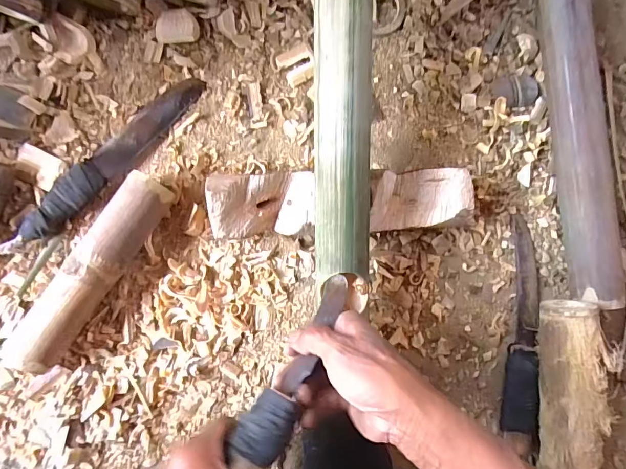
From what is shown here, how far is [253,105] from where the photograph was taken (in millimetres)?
496

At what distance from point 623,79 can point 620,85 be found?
0.015 metres

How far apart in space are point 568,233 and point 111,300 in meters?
0.554

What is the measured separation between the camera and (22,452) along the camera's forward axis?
466 millimetres

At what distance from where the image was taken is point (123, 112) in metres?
0.485

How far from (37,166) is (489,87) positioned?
549 mm

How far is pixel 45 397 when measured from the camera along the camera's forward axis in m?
0.465

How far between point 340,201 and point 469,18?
1.062 feet

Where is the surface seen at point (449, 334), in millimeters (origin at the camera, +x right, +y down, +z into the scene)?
(173, 127, 499)

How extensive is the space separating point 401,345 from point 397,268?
0.096 meters

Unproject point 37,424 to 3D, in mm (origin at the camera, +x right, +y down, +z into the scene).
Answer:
(-300, 208, 467)

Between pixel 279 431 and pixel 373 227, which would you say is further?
pixel 373 227

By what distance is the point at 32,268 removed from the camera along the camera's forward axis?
0.472 meters

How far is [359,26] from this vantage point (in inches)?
15.34

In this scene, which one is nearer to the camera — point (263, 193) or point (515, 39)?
point (263, 193)

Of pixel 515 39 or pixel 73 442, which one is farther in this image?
pixel 515 39

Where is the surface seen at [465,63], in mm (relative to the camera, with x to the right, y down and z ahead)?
(200, -223, 512)

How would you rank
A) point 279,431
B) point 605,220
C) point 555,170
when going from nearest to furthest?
point 279,431 → point 605,220 → point 555,170

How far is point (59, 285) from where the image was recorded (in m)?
0.449

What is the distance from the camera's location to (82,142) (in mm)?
487

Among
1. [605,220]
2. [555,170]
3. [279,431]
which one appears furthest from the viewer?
[555,170]

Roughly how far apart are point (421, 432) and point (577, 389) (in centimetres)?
26.4

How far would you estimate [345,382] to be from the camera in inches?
11.82
